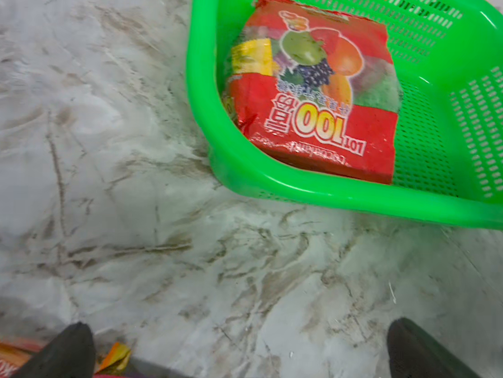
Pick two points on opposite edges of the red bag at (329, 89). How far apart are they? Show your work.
Actual size ≈ 14.1 cm
Edge pixels: (227, 67), (400, 105)
Size in the image = sqrt((400 - 227)^2 + (105 - 67)^2) = 177 px
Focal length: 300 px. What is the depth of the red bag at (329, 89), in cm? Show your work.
Distance from the camera = focal length * actual size / size in the image = 300 * 14.1 / 177 = 23.9 cm
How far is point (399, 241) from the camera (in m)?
0.283
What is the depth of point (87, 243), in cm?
19.3
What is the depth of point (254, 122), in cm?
21.0
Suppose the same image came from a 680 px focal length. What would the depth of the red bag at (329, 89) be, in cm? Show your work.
Distance from the camera = focal length * actual size / size in the image = 680 * 14.1 / 177 = 54.2 cm
